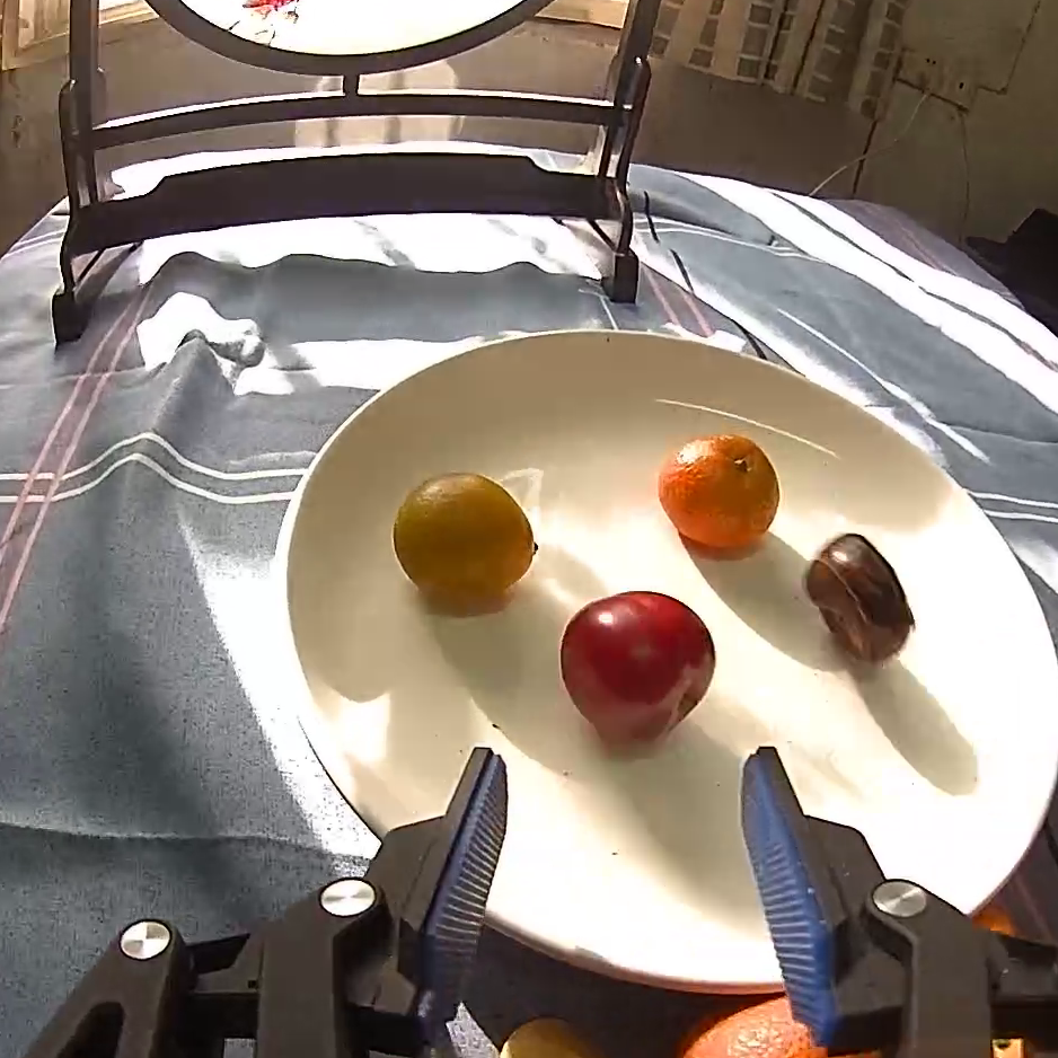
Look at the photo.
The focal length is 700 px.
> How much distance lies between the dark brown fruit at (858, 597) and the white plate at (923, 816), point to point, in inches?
2.8 in
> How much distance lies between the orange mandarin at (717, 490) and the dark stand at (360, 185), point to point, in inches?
12.4 in
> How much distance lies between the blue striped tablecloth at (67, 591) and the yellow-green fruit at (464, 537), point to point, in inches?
5.6 in
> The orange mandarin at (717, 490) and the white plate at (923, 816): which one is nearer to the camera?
the white plate
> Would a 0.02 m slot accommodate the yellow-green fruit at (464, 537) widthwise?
no
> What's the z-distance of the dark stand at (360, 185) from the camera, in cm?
35.1 cm
